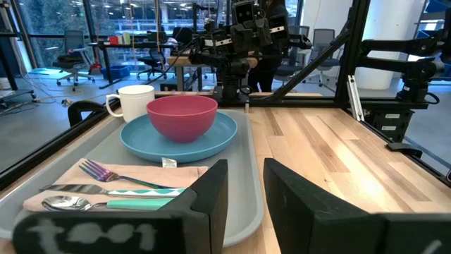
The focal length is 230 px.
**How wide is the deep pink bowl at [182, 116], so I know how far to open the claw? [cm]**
I'd put it at 12.8 centimetres.

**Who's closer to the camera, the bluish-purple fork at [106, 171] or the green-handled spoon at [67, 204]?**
The green-handled spoon is closest.

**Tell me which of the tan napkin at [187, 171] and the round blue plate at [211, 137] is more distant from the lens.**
That's the round blue plate.

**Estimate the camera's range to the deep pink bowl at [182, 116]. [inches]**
The deep pink bowl at [182, 116] sits about 16.5 inches away.

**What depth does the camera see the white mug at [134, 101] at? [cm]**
The depth is 54.0 centimetres.

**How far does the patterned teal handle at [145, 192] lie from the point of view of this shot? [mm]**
The depth is 340 millimetres.

